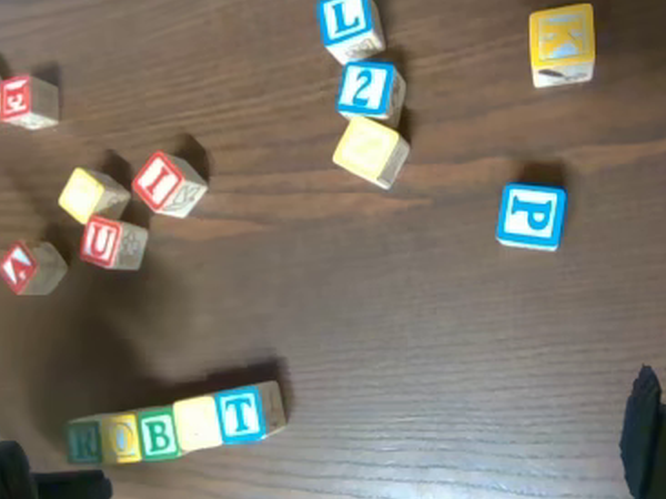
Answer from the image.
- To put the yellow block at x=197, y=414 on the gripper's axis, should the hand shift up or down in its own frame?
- In gripper coordinates, the vertical direction toward the yellow block at x=197, y=414 is down.
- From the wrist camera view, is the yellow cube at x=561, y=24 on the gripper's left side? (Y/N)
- N
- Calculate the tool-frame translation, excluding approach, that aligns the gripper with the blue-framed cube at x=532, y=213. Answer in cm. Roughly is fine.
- Shift 11 cm to the right and 3 cm down.
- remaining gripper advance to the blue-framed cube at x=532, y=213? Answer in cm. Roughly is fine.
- 21 cm ahead.
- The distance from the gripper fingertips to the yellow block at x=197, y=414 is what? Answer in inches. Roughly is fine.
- About 11 in.
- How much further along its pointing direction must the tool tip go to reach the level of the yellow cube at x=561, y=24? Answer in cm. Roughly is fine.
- 25 cm in the pointing direction.
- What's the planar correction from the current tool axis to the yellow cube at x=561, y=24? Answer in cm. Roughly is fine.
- In gripper coordinates, pointing the fingers straight at the yellow cube at x=561, y=24 calls for a shift of 12 cm to the right and 5 cm up.
